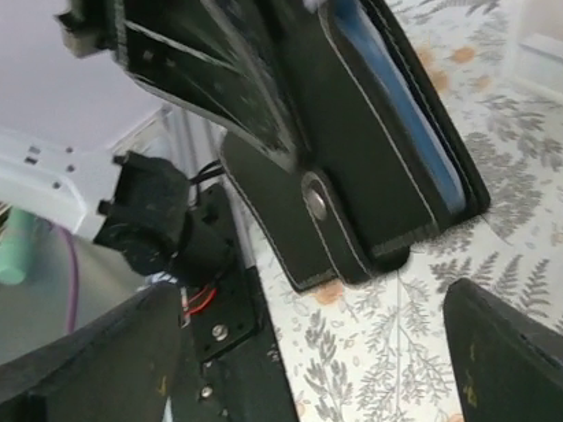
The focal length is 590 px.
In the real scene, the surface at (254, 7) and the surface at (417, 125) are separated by 2.7 inches, point to point.
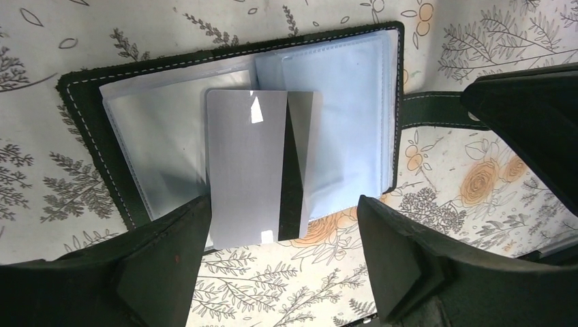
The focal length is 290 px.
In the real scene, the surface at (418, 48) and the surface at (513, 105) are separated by 2.3 inches, point to point.
